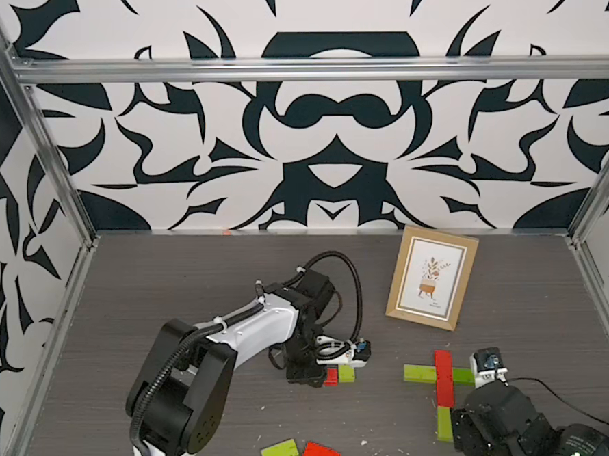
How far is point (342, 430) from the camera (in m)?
0.928
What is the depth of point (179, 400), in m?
0.567
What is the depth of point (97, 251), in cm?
121.5
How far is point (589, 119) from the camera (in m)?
1.046
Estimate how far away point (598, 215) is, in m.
1.198
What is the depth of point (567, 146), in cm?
110.5
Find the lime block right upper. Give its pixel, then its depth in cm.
(413, 373), 98.5 cm
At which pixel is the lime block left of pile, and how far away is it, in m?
(282, 452), 0.891 m
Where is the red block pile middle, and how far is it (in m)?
(321, 454), 0.886 m
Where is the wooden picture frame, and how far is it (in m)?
(431, 276), 1.035 m
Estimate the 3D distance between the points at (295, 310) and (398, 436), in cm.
35.7
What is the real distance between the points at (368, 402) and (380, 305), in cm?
22.2
